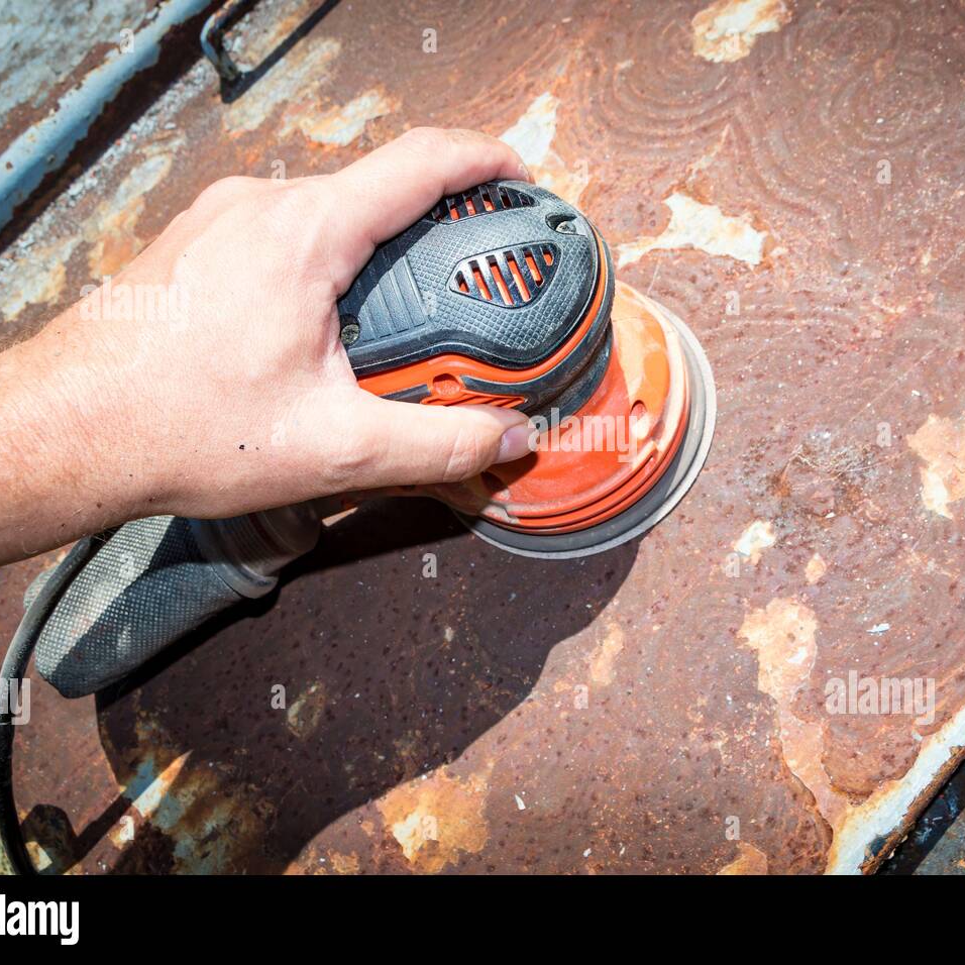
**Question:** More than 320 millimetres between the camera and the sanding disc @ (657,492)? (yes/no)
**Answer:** Yes

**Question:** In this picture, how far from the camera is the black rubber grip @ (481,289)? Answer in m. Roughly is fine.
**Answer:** That's 0.39 metres.

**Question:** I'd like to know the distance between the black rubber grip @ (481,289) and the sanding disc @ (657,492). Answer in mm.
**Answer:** Looks like 129 millimetres.

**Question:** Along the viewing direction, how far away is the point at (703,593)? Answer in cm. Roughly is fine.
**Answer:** Roughly 47 centimetres from the viewpoint.

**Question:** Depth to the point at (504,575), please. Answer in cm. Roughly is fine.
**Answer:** 49 centimetres, roughly.

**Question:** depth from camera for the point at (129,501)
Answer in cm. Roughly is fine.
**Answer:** Its depth is about 38 centimetres.

